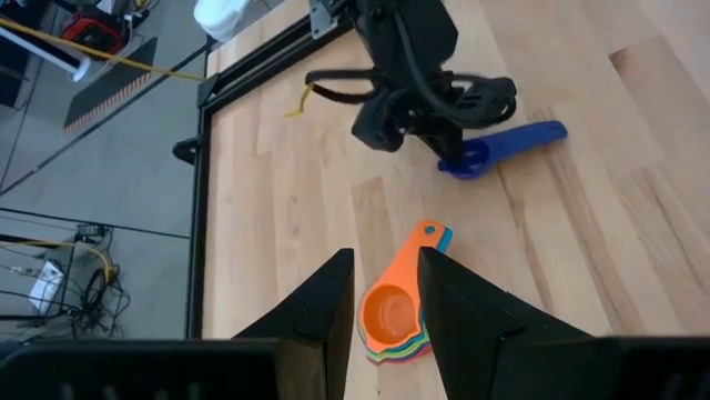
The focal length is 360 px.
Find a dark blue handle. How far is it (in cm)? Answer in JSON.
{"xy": [494, 148], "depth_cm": 37.8}
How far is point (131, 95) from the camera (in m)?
3.221
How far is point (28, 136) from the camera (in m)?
4.408
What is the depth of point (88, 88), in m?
3.851
